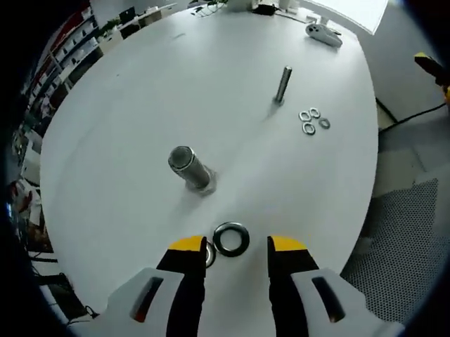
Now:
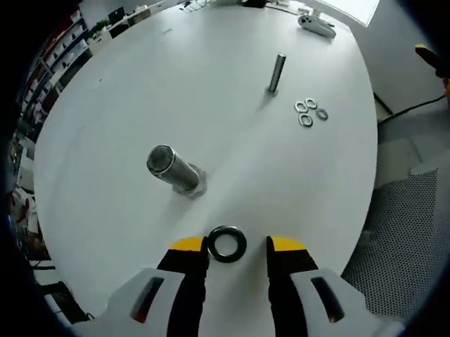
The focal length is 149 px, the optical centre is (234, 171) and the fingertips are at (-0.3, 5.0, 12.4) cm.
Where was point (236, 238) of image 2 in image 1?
[240, 233]
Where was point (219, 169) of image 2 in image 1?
[228, 171]
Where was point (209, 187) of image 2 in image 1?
[219, 187]
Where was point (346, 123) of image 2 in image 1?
[348, 132]
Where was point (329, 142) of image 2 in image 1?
[330, 150]
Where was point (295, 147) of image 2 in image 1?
[298, 153]
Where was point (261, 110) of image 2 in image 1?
[268, 118]
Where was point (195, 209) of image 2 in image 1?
[203, 207]
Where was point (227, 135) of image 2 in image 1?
[236, 140]
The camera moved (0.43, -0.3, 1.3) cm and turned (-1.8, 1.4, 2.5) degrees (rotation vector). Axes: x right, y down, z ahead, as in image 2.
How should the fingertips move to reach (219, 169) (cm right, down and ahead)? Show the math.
Same point in image 1: (228, 171)
Lens distortion: small
With the camera's turn undone = (228, 171) rotated by (1.8, -1.4, -2.5) degrees = (224, 167)
Disparity in x = 224 - 219 = 5 px, too small to triangulate
Depth ≈ 14.4 cm
Right of the camera = (x - centre x) * depth / focal length = (219 - 234) * 14.4 / 149 = -1.4 cm
Down from the camera = (y - centre y) * depth / focal length = (169 - 171) * 14.4 / 149 = -0.2 cm
Offset = (right, down, depth) - fingertips = (-1.4, -0.2, 14.4) - (-0.3, 5.0, 12.4) = (-1.1, -5.2, 2.0) cm
Would closing now pinch that exact spot? no
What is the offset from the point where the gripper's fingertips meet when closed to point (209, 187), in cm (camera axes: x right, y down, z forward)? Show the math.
Same point in image 1: (219, 187)
Lens distortion: small
With the camera's turn undone = (219, 187) rotated by (1.8, -1.4, -2.5) degrees = (216, 183)
Disparity in x = 216 - 209 = 7 px, too small to triangulate
Depth ≈ 13.9 cm
Right of the camera = (x - centre x) * depth / focal length = (209 - 234) * 13.9 / 149 = -2.3 cm
Down from the camera = (y - centre y) * depth / focal length = (187 - 171) * 13.9 / 149 = 1.5 cm
Offset = (right, down, depth) - fingertips = (-2.3, 1.5, 13.9) - (-0.3, 5.0, 12.4) = (-2.0, -3.5, 1.5) cm
Would closing now pinch that exact spot? no
